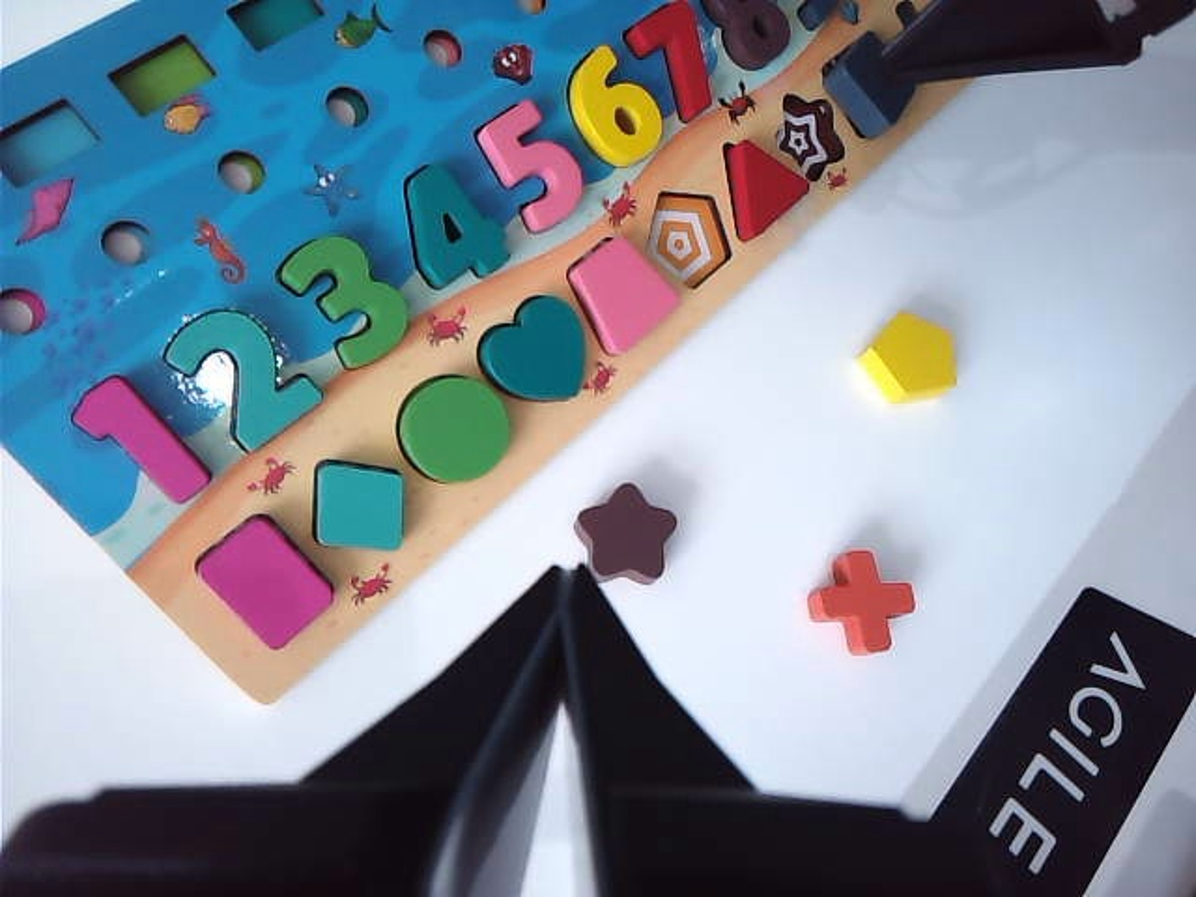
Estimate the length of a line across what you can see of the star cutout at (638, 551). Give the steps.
Real size ~ 3.0 cm
Edge pixels: (605, 503), (657, 578)
Size in pixels = sqrt((657 - 605)**2 + (578 - 503)**2) = 91 px
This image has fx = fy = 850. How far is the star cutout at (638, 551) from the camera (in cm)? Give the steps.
Depth = focal length * real size / size in pixels = 850 * 3.0 / 91 = 28.0 cm
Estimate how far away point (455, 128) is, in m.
0.272
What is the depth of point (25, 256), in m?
0.222
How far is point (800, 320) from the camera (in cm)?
32.7
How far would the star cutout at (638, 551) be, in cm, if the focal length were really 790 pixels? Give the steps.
Depth = focal length * real size / size in pixels = 790 * 3.0 / 91 = 26.0 cm
